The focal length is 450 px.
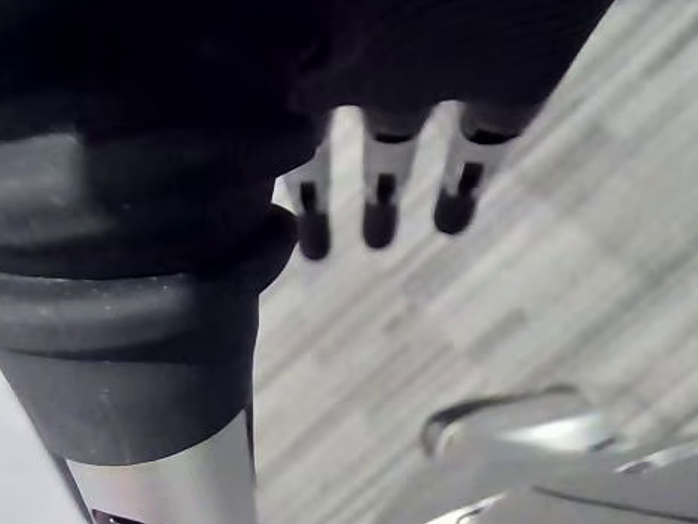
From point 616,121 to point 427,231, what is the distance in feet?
0.92

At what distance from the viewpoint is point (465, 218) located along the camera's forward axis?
7.65 inches

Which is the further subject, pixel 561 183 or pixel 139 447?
pixel 561 183

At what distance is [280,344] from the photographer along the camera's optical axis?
685 mm

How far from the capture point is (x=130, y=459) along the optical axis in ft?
0.22

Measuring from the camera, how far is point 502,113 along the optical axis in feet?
0.36

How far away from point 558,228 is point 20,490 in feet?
2.73

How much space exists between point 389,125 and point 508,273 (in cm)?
53.9

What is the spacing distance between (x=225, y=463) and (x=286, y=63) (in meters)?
0.07

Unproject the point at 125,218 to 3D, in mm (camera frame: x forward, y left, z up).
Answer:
(50, 25, 5)

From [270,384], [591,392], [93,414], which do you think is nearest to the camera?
[93,414]

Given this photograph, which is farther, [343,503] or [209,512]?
[343,503]

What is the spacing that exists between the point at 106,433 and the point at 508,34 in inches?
3.65

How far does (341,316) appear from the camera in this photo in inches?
26.26

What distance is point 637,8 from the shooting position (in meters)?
0.65

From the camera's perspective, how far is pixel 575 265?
0.59 metres

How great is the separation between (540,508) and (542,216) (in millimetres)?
492

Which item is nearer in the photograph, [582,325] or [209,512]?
[209,512]

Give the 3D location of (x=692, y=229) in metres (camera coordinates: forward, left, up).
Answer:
(0.561, -0.422, 0.038)

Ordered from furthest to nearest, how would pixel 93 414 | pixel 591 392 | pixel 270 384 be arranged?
pixel 270 384, pixel 591 392, pixel 93 414

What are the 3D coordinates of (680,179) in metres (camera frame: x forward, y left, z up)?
(0.577, -0.415, 0.102)

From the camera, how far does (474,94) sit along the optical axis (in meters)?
0.10

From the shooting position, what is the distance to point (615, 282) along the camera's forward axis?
22.57 inches
